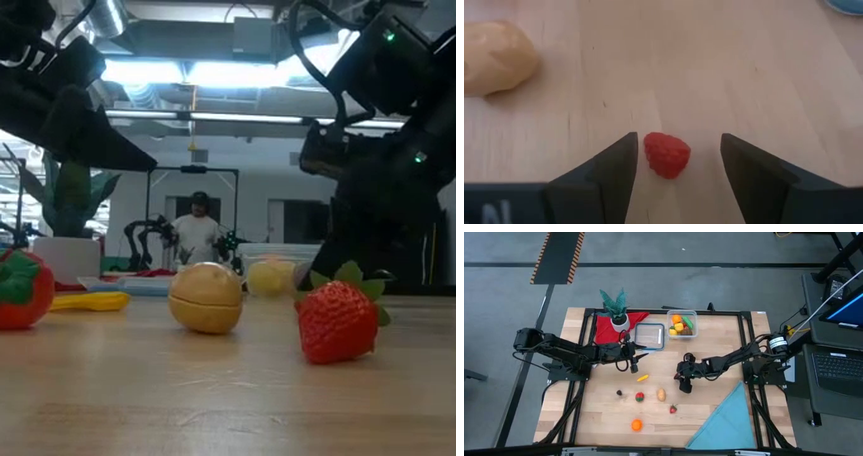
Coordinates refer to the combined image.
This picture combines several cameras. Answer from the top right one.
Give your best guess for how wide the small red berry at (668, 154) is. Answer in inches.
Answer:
Close to 1.0 inches.
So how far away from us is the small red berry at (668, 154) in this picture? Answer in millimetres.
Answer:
Approximately 108 millimetres.
